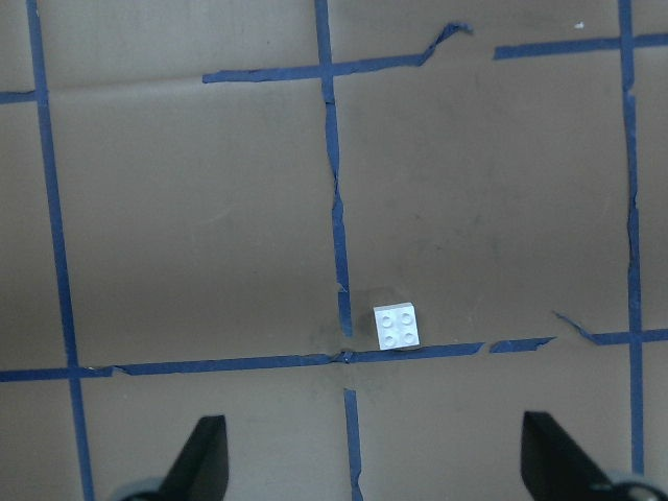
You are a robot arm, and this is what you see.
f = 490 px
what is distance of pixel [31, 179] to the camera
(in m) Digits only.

0.414

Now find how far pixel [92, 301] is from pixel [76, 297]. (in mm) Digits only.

14

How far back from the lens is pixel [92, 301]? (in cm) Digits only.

41.9

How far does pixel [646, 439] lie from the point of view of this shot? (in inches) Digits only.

15.9

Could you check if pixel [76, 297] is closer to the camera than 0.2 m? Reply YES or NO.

NO

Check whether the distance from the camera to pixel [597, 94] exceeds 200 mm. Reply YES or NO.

YES

